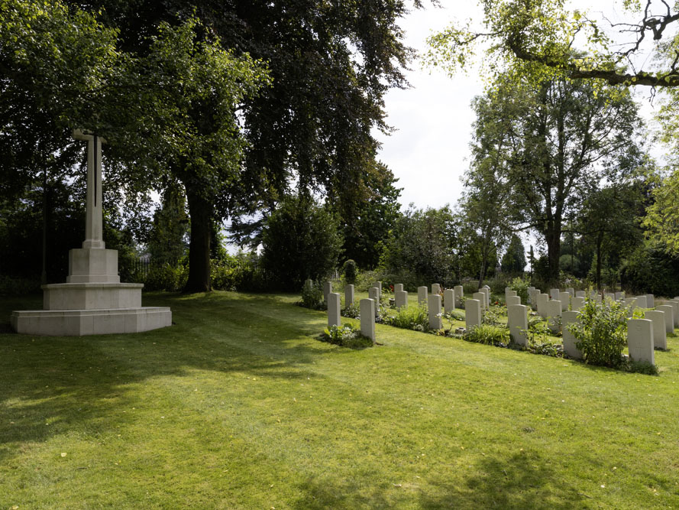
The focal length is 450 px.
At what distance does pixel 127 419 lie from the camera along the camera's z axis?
4.67 metres

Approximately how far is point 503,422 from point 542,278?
23920 millimetres

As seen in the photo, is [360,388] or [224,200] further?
[224,200]

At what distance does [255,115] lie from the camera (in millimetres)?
13579

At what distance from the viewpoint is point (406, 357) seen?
7788 millimetres

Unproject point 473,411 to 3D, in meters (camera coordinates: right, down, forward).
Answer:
(1.53, 1.79, 5.14)

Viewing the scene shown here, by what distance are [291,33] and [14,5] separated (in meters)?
8.88

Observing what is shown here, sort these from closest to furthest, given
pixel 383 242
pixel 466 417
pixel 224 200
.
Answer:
pixel 466 417, pixel 224 200, pixel 383 242

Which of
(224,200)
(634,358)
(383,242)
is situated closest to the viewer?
(634,358)

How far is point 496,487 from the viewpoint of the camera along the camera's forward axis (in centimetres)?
350

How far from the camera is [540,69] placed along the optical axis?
7.41 meters

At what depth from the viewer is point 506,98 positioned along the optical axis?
24.7 meters

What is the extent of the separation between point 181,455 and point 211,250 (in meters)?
22.6

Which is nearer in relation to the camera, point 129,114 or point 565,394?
point 565,394

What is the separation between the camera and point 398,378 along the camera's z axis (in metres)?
6.52

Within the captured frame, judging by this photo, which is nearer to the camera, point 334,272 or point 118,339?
point 118,339

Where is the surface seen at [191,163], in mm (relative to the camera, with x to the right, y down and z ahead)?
(-3311, -2051, 10256)

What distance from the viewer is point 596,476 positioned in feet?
11.9

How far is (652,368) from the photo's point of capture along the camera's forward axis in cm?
722

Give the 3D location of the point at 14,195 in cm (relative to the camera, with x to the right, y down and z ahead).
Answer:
(-1074, -197, 1530)

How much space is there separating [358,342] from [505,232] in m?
19.1

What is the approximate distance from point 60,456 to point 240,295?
13468 millimetres

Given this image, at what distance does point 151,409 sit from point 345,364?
329 centimetres
